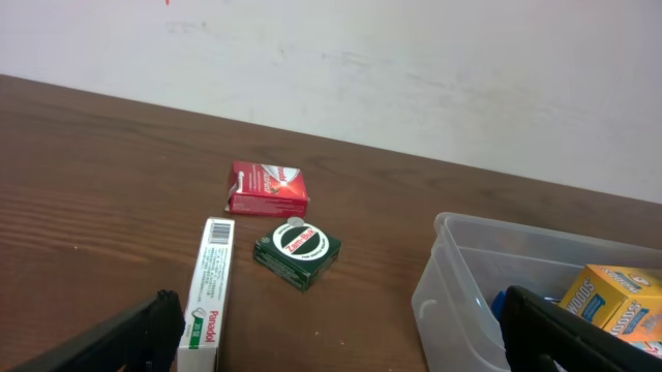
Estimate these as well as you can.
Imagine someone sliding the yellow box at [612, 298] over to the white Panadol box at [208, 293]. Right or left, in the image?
Left.
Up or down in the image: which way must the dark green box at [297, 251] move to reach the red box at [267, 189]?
Up.
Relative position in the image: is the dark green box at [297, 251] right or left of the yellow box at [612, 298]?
Left.
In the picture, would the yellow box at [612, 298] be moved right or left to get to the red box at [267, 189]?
Left.
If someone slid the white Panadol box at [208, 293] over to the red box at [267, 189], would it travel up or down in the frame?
Up.
